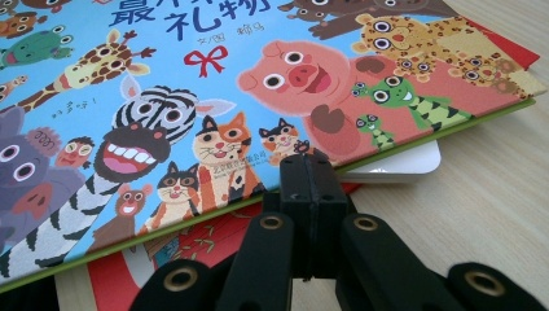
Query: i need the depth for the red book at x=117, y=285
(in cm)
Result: 11.8cm
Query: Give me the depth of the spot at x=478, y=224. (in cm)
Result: 12.1cm
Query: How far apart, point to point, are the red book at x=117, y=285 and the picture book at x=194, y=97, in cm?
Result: 8.6cm
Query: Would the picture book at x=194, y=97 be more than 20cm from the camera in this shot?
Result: no
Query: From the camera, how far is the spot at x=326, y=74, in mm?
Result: 118mm
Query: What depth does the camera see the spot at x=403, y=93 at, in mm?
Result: 107mm
